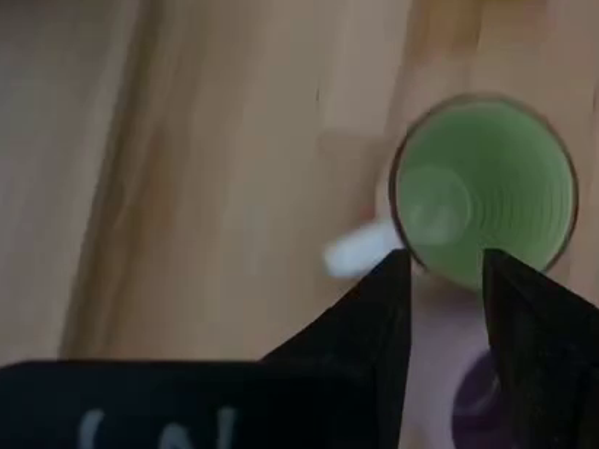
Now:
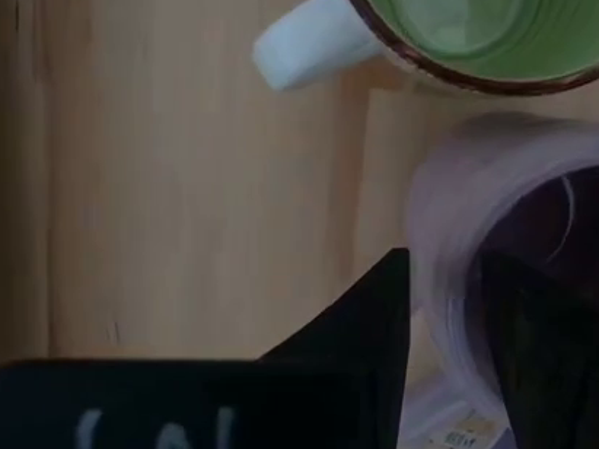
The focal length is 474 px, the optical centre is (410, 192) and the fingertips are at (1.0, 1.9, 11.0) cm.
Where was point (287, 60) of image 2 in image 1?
[347, 263]
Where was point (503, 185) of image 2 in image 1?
[463, 356]
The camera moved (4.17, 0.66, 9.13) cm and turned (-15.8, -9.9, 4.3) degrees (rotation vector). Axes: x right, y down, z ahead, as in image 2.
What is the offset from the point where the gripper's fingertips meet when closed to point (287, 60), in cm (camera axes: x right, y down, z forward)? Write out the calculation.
Same point in image 1: (347, 263)
Lens distortion: small
With the camera's turn undone = (347, 263) rotated by (15.8, 9.9, -4.3) degrees = (430, 133)
Parallax in x = 430 - 287 = 143 px
Pixels from centre = 430 - 410 = 20 px
Depth = (focal length · move right - pixels from centre · move ahead) / parallax = (474 · 4.17 - 20 · 9.13) / 143 = (1976.58 - 182.6) / 143 = 1793.98 / 143 = 12.5 cm
Right of the camera = (x - centre x) · depth / focal length = (287 - 410) · 12.5 / 474 = -3.2 cm
Down from the camera = (y - centre y) · depth / focal length = (60 - 192) · 12.5 / 474 = -3.5 cm
From the fingertips = (right, down, depth) - fingertips = (-3.2, -3.5, 12.5) - (1.0, 1.9, 11.0) = (-4.2, -5.4, 1.5) cm
If I closed now, would that point be between the fingertips? no
